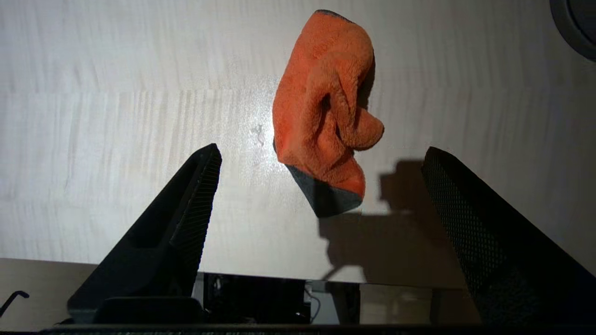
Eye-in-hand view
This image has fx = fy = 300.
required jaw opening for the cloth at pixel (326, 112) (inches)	4.4
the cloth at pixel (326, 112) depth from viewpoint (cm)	25.1
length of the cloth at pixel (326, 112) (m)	0.170
